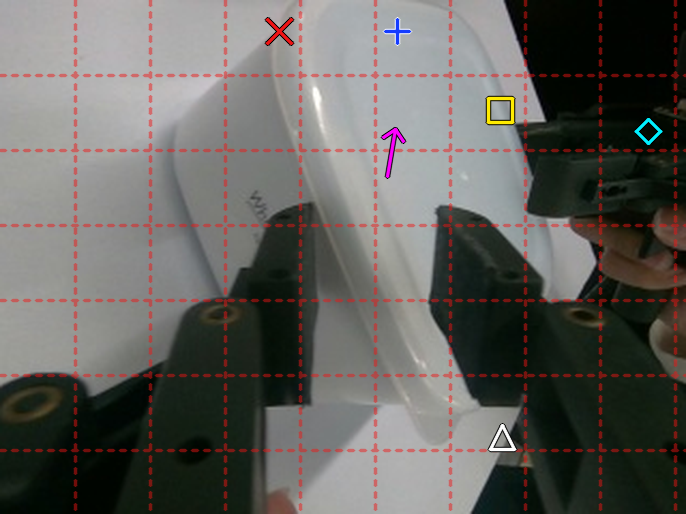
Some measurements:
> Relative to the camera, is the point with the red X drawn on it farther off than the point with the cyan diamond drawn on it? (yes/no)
No.
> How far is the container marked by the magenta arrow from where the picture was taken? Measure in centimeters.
12.5
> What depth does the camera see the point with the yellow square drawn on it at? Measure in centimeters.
17.8
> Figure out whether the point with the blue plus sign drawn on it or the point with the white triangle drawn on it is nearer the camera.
point with the blue plus sign drawn on it
